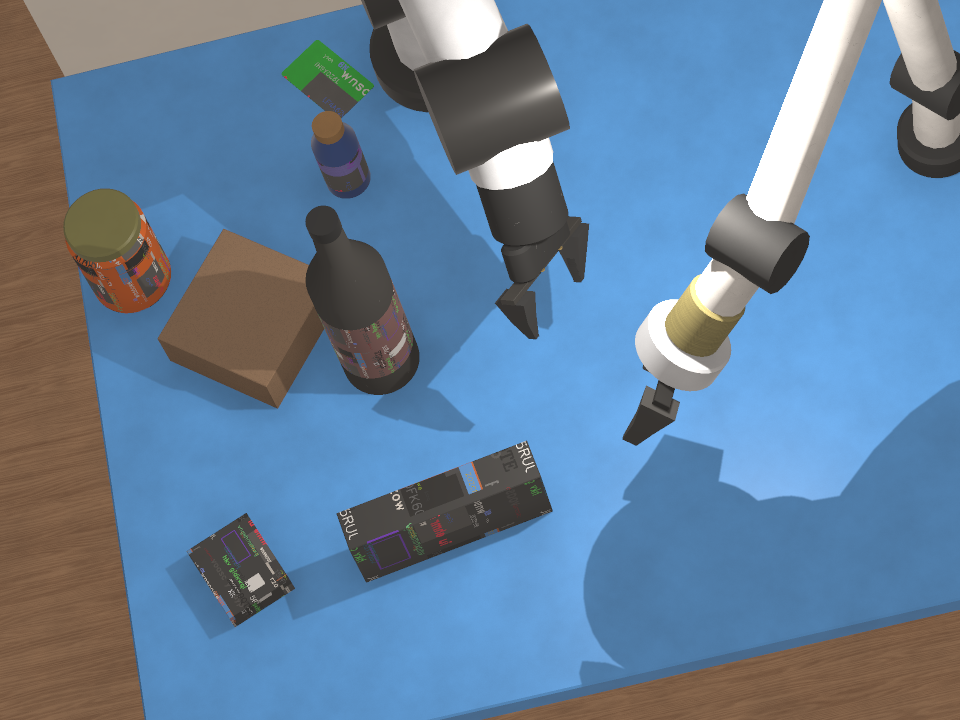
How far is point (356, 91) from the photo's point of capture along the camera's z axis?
3120 millimetres

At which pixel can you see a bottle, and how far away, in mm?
(339, 156), 2996 mm

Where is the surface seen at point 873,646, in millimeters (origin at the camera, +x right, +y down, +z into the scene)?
(478, 348, 3718)

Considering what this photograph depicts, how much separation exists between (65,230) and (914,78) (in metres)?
0.823

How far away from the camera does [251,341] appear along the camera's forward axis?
2.959 meters

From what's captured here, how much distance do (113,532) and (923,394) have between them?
1380 mm

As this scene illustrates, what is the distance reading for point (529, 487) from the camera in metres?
2.832

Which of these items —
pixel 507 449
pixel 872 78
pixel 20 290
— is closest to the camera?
pixel 507 449

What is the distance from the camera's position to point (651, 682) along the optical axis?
374.1 cm

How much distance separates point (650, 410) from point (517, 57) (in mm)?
325

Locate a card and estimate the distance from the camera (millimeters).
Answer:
[327,79], 3131 millimeters

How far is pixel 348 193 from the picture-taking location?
3061 mm

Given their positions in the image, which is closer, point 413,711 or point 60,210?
point 413,711

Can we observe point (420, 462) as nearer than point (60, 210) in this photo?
Yes

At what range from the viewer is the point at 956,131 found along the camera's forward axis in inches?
115.98

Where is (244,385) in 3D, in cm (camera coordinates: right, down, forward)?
(-22.8, 2.5, 297.0)

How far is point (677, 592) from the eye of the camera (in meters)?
2.847

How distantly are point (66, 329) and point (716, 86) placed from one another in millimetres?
1293

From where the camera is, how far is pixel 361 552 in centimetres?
283.2
